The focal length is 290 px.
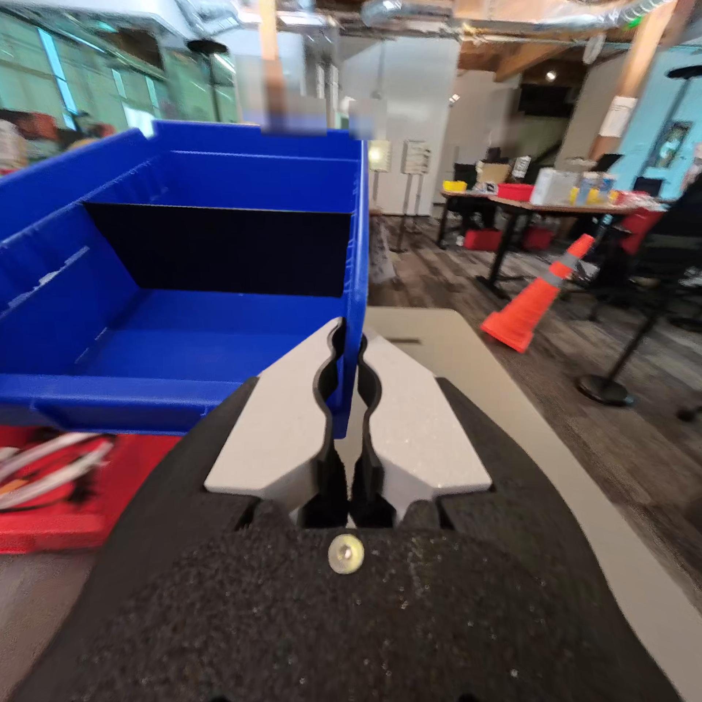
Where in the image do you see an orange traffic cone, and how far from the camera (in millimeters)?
(532, 300), 1780 millimeters

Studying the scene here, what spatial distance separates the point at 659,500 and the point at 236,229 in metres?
1.589

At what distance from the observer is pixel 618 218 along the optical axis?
7.497 ft

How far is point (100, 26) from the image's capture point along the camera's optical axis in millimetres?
4244

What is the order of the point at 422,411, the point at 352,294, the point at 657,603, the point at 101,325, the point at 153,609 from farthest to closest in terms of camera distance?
the point at 657,603 > the point at 101,325 > the point at 352,294 > the point at 422,411 > the point at 153,609

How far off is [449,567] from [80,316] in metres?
0.270

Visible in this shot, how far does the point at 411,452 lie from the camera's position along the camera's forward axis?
71 millimetres

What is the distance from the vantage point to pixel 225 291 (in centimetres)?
25.9

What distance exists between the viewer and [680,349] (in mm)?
2014

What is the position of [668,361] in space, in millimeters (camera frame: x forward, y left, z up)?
(1869, -2017, -64)

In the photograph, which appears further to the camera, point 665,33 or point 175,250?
point 665,33

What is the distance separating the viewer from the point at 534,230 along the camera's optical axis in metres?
4.216

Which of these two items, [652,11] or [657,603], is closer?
[657,603]

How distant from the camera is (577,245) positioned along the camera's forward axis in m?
1.591

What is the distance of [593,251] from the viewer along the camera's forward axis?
12.871ft

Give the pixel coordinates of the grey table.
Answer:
(475, 399)

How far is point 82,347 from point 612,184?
3103 millimetres

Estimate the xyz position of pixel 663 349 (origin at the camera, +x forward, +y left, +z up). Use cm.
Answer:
(200.5, -213.0, 1.1)

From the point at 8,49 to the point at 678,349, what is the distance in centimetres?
891.0

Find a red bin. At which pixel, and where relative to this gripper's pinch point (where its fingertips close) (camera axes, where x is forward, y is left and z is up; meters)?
(49, 490), offset (0.155, 0.313, -0.160)
